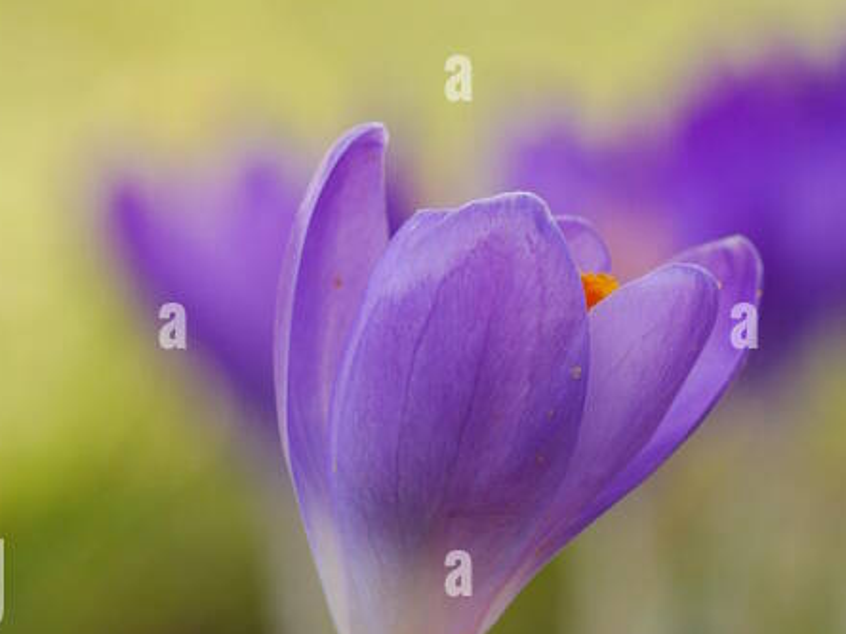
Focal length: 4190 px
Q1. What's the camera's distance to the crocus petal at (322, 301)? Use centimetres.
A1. 21.1cm

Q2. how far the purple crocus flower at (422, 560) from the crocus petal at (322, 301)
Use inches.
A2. 0.6in

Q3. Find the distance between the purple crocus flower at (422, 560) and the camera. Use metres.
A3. 0.211m

